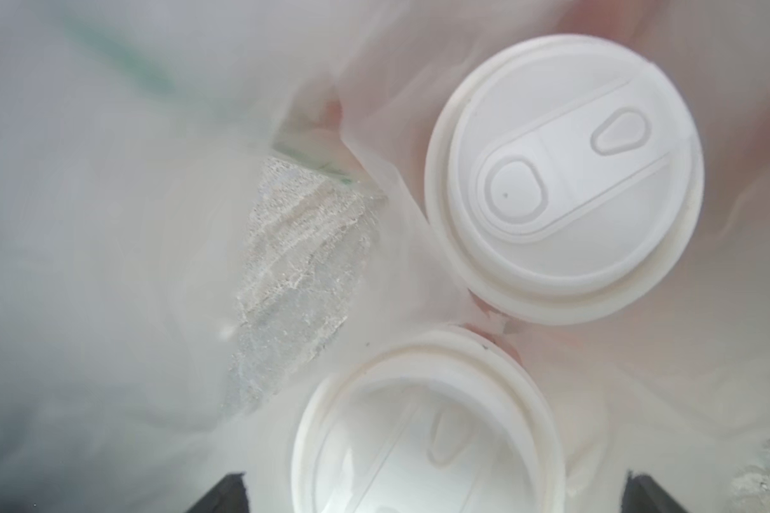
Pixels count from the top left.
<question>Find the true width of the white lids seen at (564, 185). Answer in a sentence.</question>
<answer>A grasp on the white lids seen at (564, 185) requires a jaw opening of about 3.5 in.</answer>
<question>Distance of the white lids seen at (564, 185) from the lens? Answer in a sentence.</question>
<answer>The distance from the camera to the white lids seen at (564, 185) is 5.4 in.</answer>
